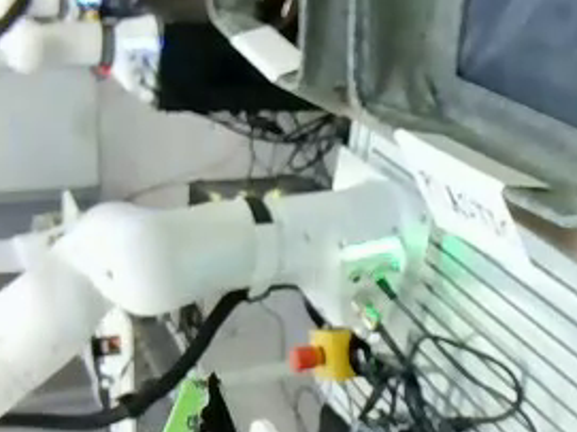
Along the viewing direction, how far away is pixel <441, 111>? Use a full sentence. From where the picture was taken, pixel <441, 111> is about 0.632m away.
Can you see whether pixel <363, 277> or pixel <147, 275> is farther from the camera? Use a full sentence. From the camera's viewpoint, the farther of pixel <363, 277> and pixel <147, 275> is pixel <363, 277>.
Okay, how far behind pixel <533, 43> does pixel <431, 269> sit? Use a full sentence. The depth of pixel <431, 269> minus the depth of pixel <533, 43> comes out to 0.394m.
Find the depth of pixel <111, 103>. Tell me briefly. From the viewpoint of this photo, pixel <111, 103> is 5.378m away.
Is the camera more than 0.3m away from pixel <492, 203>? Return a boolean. true
